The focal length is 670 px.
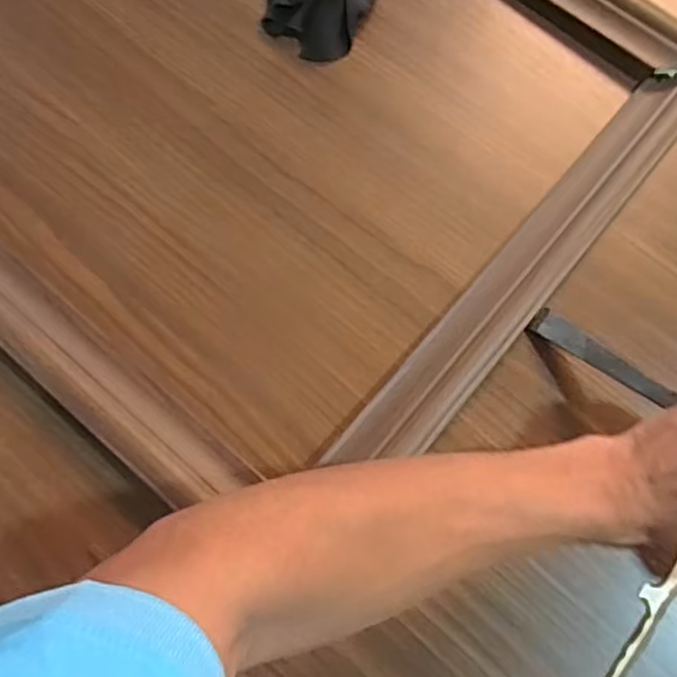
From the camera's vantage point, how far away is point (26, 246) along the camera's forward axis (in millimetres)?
481

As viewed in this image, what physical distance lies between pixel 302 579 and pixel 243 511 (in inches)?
1.36

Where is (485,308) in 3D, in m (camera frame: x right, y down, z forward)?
(0.101, -0.021, 0.453)

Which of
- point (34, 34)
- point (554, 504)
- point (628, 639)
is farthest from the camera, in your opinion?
point (34, 34)

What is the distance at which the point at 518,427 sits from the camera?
44.1 cm

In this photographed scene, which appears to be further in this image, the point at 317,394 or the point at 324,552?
the point at 317,394

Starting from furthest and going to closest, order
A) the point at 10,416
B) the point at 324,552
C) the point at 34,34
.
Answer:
the point at 34,34 > the point at 10,416 > the point at 324,552

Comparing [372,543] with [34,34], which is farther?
[34,34]

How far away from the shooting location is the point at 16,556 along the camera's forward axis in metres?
0.417

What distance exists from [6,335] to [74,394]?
0.063 metres

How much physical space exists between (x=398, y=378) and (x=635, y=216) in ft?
0.722

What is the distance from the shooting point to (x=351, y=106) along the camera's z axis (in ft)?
1.704

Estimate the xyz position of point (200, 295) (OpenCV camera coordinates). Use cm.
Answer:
(-9.5, -3.0, 47.5)

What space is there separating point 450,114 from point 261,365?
24.6 centimetres

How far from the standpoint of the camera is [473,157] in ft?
1.646

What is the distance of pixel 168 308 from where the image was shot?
0.470 metres

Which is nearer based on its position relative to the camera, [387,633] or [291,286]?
[387,633]

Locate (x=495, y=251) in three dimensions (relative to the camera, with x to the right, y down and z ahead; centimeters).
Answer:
(11.3, -6.3, 47.4)

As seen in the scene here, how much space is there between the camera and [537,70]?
1.758 ft

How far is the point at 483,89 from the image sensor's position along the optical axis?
1.738ft

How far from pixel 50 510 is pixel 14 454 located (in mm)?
46

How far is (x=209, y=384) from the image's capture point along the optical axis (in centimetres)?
45.1

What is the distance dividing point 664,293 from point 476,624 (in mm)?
263
